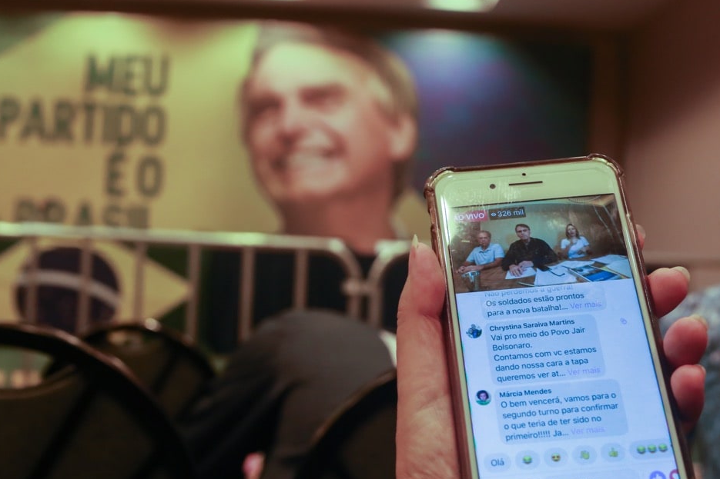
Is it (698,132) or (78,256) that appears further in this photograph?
(698,132)

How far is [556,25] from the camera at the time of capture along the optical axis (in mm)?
4832

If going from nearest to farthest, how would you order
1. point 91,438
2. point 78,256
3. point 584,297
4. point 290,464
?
1. point 584,297
2. point 91,438
3. point 290,464
4. point 78,256

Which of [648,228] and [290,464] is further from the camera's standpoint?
[648,228]

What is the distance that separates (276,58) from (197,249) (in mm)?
2296

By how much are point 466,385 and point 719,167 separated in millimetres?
3869

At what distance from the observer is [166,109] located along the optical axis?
15.2 ft

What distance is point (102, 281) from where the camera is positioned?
3.68 meters

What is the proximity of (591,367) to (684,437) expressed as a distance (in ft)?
0.27

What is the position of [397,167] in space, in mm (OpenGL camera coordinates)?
(239, 460, -4602)

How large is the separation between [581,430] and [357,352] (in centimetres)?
65

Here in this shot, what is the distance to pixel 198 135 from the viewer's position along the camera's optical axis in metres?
4.63

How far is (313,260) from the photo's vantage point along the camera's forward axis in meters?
2.74

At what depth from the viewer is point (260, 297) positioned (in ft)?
10.00

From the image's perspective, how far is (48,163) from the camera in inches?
180

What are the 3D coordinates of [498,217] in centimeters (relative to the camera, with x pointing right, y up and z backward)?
(12, 2, -61)

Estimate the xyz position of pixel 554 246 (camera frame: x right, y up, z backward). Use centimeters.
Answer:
(16, -1, -60)

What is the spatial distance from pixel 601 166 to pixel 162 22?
453cm

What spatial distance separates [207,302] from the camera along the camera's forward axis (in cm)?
377

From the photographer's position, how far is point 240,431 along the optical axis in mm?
1283

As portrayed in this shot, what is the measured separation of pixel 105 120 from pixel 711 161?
143 inches

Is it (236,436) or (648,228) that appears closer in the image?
(236,436)

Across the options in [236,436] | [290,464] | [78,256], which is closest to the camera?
[290,464]
